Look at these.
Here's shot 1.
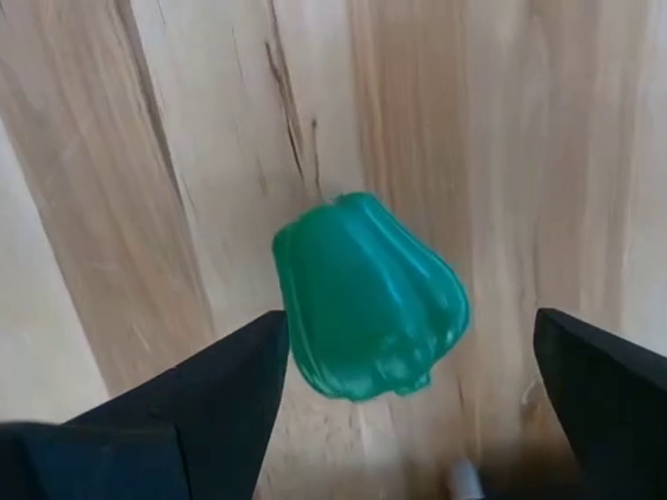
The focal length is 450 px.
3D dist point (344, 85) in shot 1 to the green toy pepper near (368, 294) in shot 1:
6.1 cm.
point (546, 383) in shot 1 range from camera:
9.6 cm.
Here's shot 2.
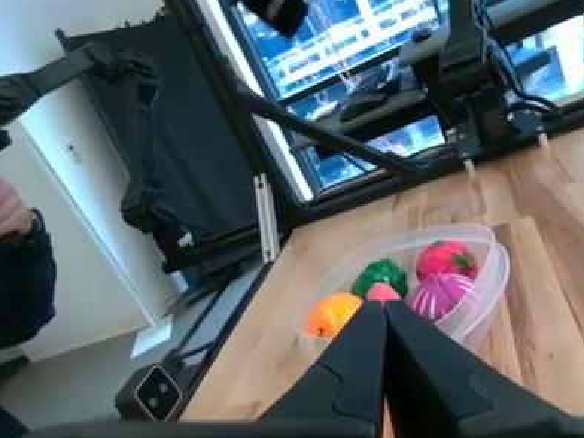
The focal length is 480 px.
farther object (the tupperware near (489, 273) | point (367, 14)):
Point (367, 14).
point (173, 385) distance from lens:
46.9 cm.
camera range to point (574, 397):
27.0 cm.
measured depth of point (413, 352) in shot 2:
7.7 cm.
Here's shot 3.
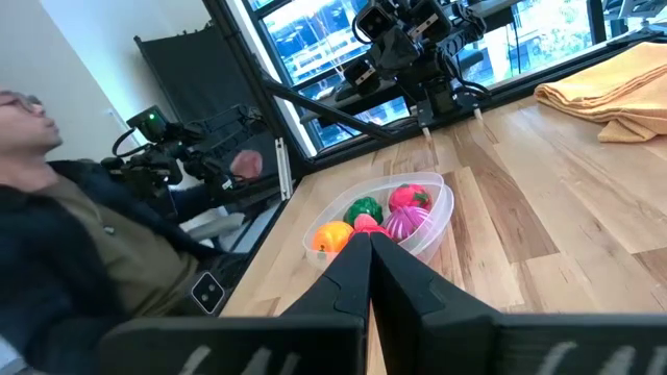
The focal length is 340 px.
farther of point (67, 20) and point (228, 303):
Point (67, 20).
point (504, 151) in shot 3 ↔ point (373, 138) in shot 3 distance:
34.7 cm.
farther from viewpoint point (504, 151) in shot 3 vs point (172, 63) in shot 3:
Point (172, 63) in shot 3.
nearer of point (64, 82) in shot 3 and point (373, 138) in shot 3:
Point (373, 138) in shot 3.
